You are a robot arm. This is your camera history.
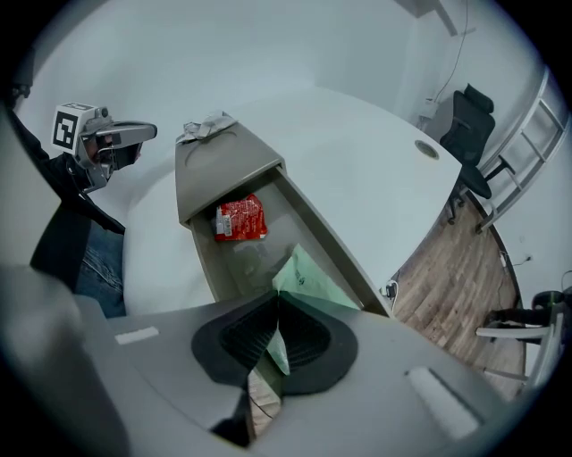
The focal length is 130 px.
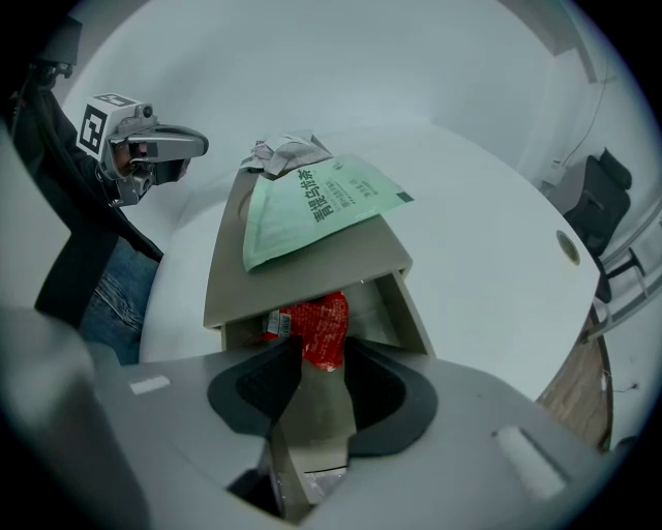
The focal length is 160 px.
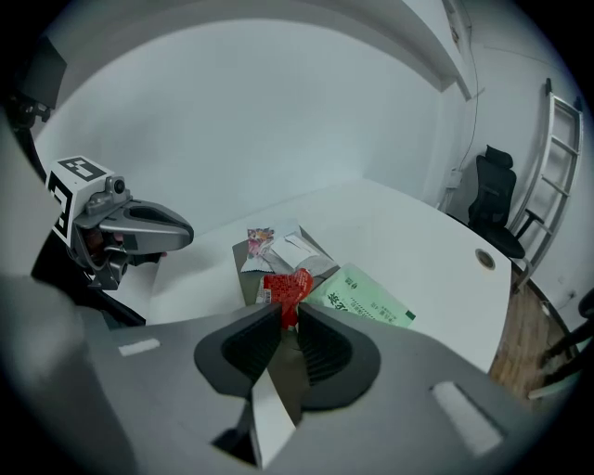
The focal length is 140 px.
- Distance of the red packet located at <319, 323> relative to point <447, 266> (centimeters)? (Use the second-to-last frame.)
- About 13.4 cm.
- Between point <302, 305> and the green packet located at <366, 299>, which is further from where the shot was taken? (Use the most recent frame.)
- Looks like the green packet located at <366, 299>.
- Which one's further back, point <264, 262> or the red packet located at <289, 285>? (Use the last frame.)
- It's point <264, 262>.
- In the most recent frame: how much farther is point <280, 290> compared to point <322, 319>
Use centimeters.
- by 4.0 cm
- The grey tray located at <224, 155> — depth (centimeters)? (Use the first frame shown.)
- About 14.2 cm from the camera.
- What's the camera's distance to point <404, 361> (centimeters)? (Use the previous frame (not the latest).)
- 6.3 cm from the camera.
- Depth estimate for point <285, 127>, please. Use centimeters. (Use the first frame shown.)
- Its depth is about 27.7 cm.
